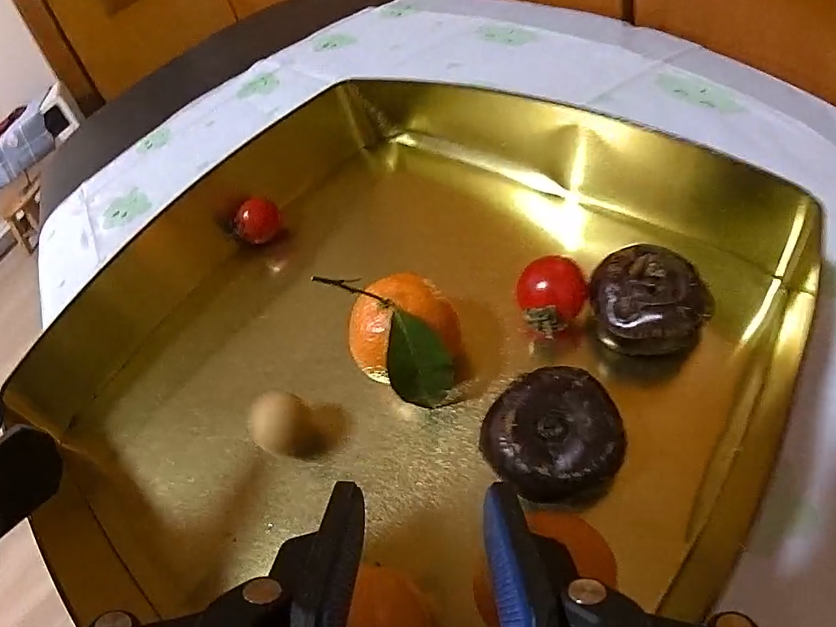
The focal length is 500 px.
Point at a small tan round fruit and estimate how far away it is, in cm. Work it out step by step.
Location: (277, 417)
Opposite edges: (280, 391), (280, 454)
Apparent size = 454 − 391 = 63 px
Real size ≈ 2.5 cm
Distance = focal length × real size ÷ apparent size = 500 × 2.5 ÷ 63 = 19.8 cm
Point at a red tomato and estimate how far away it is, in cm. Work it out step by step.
Location: (548, 292)
Opposite edges: (535, 260), (568, 323)
Apparent size = √((568 − 535)² + (323 − 260)²) = 71 px
Real size ≈ 2.6 cm
Distance = focal length × real size ÷ apparent size = 500 × 2.6 ÷ 71 = 18.3 cm
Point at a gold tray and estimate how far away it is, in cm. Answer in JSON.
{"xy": [454, 185], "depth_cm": 25.9}
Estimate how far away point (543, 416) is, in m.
0.148
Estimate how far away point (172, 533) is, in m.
0.183
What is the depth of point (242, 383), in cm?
21.7
